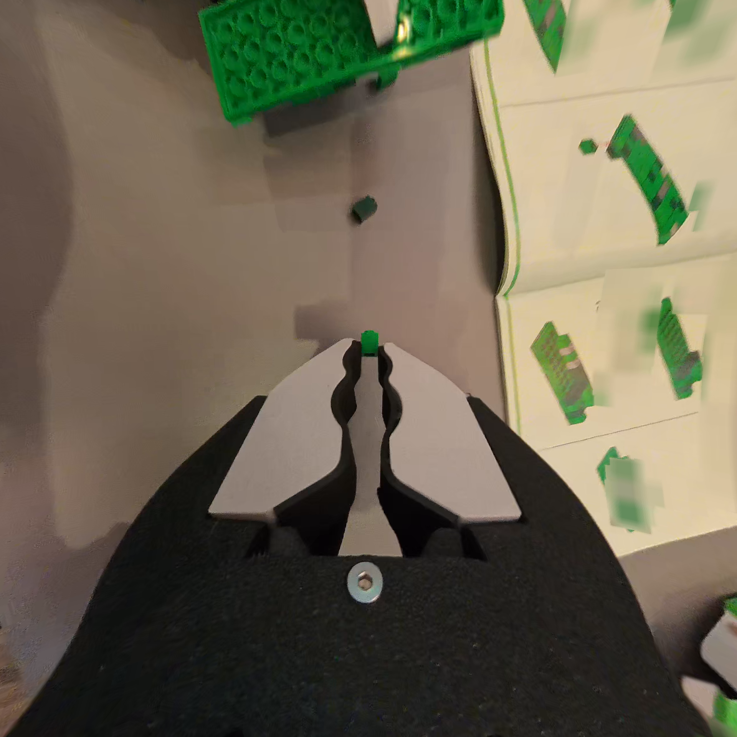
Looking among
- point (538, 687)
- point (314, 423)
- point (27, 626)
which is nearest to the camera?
point (538, 687)

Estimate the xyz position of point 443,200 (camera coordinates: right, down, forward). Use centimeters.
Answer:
(4.1, -9.0, 16.6)

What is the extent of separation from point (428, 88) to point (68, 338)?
222 mm

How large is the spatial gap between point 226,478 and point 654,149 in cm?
24.5

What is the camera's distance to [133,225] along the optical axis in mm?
152

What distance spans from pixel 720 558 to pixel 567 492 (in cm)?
31.1

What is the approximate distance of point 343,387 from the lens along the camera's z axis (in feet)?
0.323

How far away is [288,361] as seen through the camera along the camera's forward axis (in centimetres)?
17.4

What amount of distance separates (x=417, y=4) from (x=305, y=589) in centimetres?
15.8

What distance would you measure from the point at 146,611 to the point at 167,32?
21.6cm

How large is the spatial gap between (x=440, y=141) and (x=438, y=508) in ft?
0.581

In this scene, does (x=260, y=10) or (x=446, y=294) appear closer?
(x=260, y=10)

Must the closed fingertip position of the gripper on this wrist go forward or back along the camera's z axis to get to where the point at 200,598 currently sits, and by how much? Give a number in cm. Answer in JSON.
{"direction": "back", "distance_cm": 9.6}

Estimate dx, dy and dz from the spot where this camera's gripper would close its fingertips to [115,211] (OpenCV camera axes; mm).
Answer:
(-123, -66, 7)

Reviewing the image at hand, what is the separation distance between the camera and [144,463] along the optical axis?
0.175 metres

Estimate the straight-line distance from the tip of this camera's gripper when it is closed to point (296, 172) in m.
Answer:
0.097

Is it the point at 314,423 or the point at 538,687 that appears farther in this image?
the point at 314,423

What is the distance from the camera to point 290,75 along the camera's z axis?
4.17 inches

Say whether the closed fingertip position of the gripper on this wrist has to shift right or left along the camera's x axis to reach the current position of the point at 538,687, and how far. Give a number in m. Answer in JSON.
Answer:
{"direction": "right", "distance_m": 0.022}

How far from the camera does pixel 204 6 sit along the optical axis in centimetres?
13.8

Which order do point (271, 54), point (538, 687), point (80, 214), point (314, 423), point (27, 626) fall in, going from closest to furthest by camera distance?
point (538, 687)
point (314, 423)
point (271, 54)
point (80, 214)
point (27, 626)

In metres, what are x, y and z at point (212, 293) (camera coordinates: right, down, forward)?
(-0.082, -0.040, 0.162)

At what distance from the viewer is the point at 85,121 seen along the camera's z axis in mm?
141

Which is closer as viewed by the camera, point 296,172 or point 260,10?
point 260,10

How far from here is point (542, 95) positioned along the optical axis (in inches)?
6.18

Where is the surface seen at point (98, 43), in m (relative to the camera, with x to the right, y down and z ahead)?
(-0.119, -0.143, 0.137)

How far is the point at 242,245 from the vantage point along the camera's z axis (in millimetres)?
159
